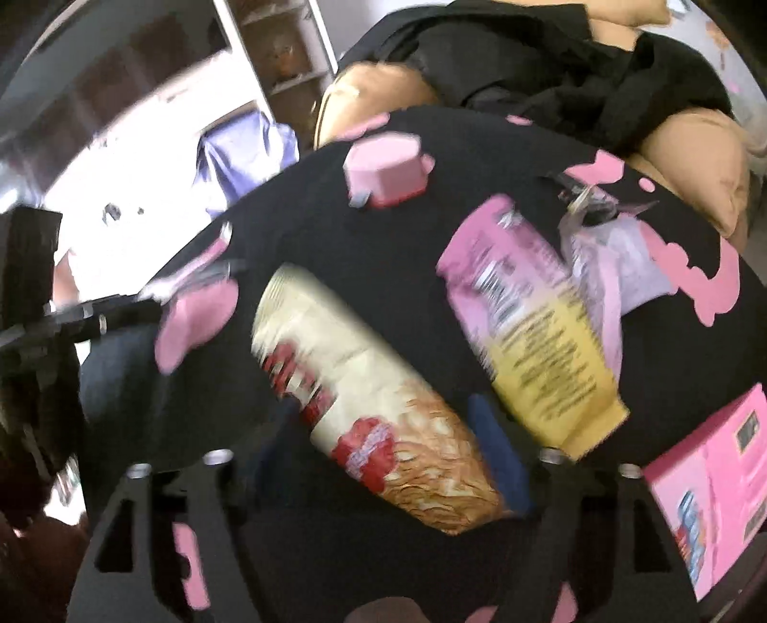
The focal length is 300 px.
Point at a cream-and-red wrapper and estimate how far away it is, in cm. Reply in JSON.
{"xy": [379, 408], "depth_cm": 10.5}
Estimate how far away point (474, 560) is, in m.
0.090
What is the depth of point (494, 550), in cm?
9.1
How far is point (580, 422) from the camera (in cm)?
9.7
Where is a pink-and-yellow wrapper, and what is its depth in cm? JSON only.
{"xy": [532, 326], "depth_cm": 11.1}
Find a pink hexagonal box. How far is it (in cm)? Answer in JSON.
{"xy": [389, 168], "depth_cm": 19.4}
